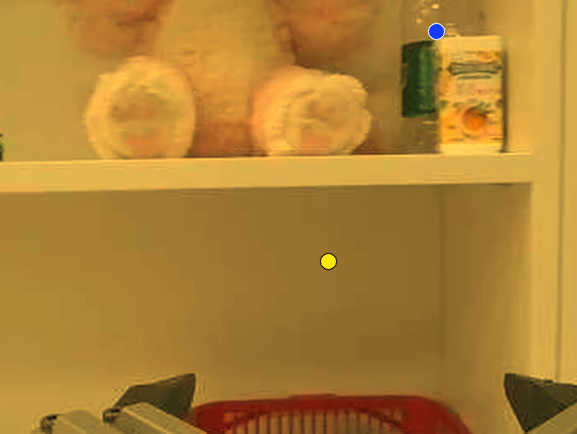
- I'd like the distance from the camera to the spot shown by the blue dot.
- 48.3 cm.
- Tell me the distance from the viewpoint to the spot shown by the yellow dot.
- 64.2 cm.
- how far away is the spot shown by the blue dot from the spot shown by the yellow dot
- 24.9 cm.
